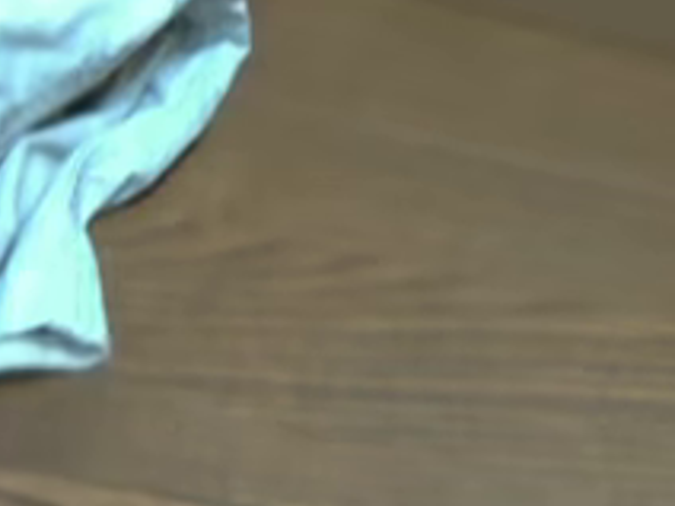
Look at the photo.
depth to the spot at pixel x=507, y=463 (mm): 312
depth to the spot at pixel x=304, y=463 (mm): 301
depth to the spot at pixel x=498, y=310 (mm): 374
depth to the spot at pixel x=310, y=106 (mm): 467
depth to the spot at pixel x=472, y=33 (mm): 566
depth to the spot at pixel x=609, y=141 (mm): 494
